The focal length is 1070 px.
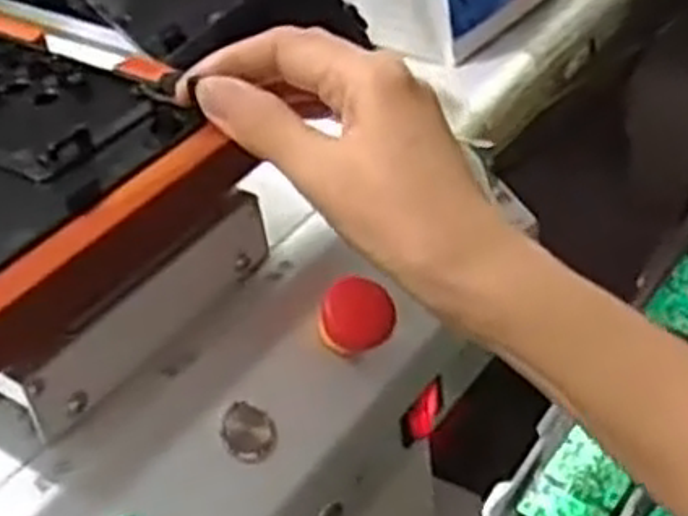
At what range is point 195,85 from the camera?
0.406 m

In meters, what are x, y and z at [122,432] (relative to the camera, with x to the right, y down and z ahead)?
(-0.077, 0.061, 0.383)

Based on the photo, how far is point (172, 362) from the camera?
403mm

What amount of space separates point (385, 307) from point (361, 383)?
0.115 feet

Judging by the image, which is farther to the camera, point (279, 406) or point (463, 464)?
point (463, 464)

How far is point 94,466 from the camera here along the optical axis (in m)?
0.372

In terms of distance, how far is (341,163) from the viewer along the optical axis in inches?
14.44

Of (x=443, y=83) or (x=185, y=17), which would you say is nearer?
(x=185, y=17)

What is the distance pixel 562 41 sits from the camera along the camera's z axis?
85.4 centimetres

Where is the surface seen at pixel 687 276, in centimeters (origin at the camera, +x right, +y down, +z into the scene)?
(30.9, 1.7, 95.3)

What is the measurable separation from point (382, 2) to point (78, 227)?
509 mm

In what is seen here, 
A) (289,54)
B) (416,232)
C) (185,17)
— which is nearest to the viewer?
(416,232)

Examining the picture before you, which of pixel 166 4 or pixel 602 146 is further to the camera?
pixel 602 146

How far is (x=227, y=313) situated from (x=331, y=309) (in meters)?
0.041

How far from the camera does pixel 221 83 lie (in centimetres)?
40.3

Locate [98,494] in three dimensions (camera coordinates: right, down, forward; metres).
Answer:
(-0.082, 0.079, 0.367)

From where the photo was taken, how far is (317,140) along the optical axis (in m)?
0.377

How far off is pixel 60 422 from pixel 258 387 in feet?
0.241

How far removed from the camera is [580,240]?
124.6cm

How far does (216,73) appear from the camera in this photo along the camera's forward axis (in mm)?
405

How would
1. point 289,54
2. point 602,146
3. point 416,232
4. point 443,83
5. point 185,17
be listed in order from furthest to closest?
point 602,146
point 443,83
point 185,17
point 289,54
point 416,232

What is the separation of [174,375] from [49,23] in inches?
11.77

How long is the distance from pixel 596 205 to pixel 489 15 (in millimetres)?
462
